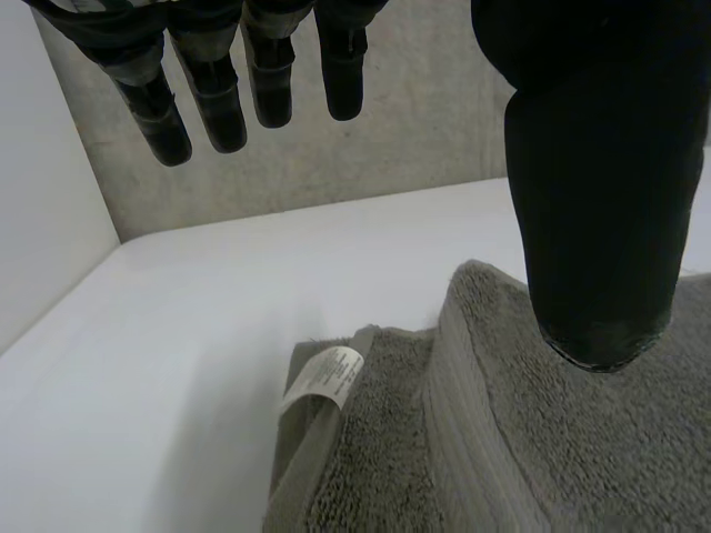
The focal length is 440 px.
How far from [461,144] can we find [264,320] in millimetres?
433

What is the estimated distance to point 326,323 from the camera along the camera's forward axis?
1.167 feet

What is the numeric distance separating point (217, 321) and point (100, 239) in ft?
1.04

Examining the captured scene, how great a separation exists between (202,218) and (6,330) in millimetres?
307

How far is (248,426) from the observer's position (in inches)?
10.27

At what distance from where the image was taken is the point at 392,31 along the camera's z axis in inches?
22.82

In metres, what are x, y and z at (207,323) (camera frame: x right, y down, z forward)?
(-0.131, 0.047, 0.381)

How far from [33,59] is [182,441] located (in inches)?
20.43

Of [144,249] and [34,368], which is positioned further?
[144,249]

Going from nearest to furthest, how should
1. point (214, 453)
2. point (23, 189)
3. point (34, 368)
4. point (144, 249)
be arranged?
1. point (214, 453)
2. point (34, 368)
3. point (23, 189)
4. point (144, 249)

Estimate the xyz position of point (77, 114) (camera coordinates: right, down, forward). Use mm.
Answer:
(-373, -208, 577)

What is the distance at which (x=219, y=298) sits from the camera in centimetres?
42.3

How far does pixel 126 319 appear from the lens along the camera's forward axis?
0.41m

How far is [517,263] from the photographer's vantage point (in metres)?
0.41

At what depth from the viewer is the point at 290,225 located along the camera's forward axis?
1.956ft

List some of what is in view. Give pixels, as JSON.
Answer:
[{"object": "label", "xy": [324, 376]}]

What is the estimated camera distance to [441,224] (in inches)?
20.75

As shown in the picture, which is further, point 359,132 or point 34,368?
point 359,132
